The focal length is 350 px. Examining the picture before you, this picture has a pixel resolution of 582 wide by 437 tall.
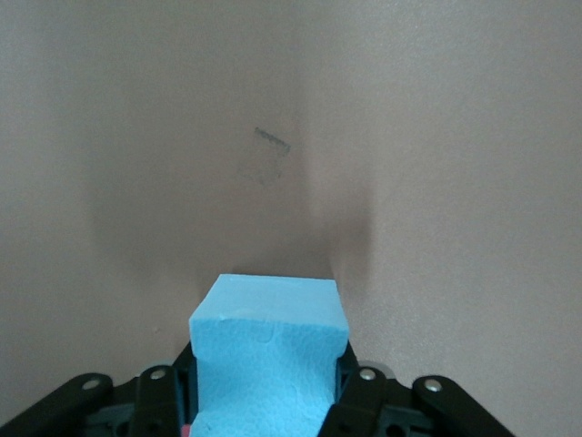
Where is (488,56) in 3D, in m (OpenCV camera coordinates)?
(0.090, -0.076, 0.162)

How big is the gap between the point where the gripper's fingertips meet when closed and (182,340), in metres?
0.057

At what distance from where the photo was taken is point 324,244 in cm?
17.8

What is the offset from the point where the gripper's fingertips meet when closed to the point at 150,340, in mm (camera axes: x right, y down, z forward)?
(-69, 3, 29)

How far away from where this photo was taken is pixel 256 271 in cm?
18.3

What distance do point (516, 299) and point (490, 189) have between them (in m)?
0.056

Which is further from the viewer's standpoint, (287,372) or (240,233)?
(240,233)

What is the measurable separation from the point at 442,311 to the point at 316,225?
7.7 centimetres

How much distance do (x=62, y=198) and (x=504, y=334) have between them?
9.43 inches

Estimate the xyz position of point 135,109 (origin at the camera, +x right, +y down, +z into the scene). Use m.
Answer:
(-0.081, -0.057, 0.178)

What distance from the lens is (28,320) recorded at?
0.198 meters

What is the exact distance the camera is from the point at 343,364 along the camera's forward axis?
0.125 meters

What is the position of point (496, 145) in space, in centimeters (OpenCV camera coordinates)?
(9.6, -3.7, 16.6)

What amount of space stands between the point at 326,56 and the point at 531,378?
188 mm

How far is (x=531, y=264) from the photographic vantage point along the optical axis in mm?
170

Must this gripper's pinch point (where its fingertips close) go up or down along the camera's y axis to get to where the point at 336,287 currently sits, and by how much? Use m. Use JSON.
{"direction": "up", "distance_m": 0.031}

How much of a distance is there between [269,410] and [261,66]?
0.150m

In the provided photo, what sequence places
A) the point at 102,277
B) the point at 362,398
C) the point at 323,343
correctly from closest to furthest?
1. the point at 362,398
2. the point at 323,343
3. the point at 102,277

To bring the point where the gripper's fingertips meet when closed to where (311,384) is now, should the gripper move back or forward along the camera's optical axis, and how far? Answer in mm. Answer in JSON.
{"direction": "back", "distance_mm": 40}

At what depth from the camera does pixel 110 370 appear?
0.648ft

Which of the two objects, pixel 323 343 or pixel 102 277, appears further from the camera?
pixel 102 277

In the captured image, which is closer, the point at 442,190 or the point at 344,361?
the point at 344,361

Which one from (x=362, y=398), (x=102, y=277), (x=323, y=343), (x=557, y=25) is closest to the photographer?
(x=362, y=398)

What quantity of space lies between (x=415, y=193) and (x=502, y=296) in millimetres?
67

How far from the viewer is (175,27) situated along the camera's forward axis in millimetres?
172

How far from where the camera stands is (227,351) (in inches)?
4.85

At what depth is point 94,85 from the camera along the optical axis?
179 millimetres
